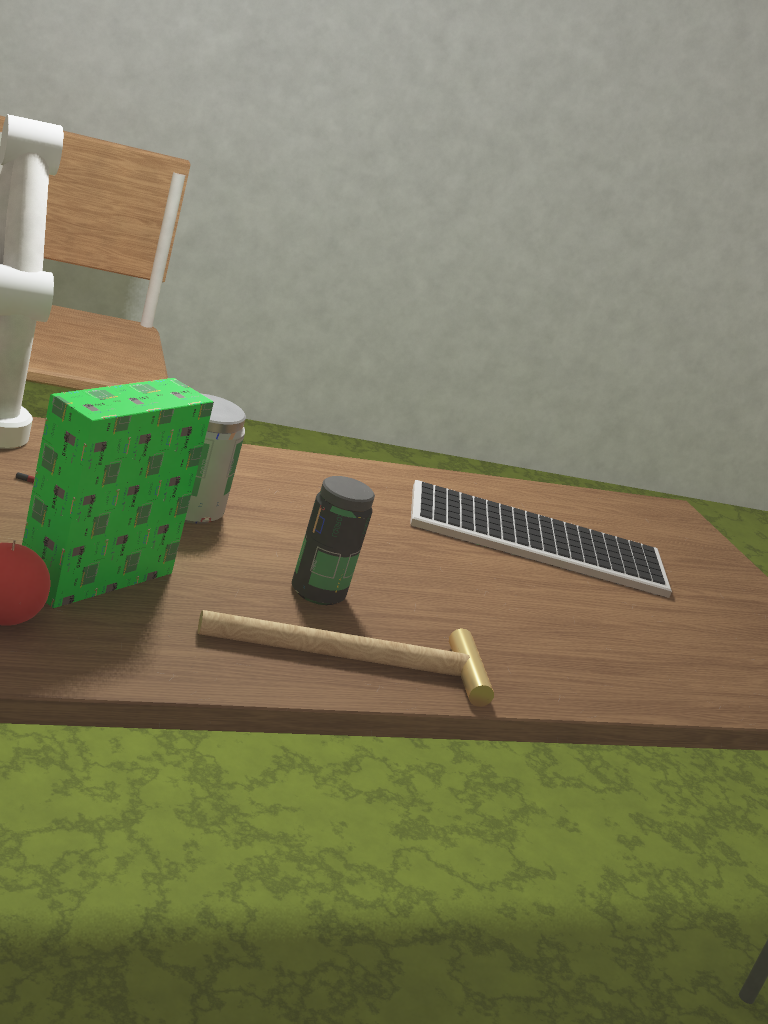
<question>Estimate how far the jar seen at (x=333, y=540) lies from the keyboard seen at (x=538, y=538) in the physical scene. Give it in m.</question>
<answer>Approx. 0.42 meters.</answer>
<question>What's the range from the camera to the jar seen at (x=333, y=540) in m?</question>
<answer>Approx. 1.42 meters.</answer>
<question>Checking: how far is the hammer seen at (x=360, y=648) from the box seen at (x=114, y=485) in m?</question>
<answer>Approx. 0.30 meters.</answer>
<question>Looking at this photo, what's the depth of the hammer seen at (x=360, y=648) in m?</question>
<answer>Approx. 1.36 meters.</answer>
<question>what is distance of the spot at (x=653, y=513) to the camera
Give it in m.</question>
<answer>Approx. 2.01 meters.</answer>
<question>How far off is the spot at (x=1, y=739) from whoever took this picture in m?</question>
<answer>Approx. 2.29 meters.</answer>
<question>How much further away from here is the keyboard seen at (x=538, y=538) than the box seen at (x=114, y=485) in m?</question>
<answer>Approx. 0.47 meters.</answer>
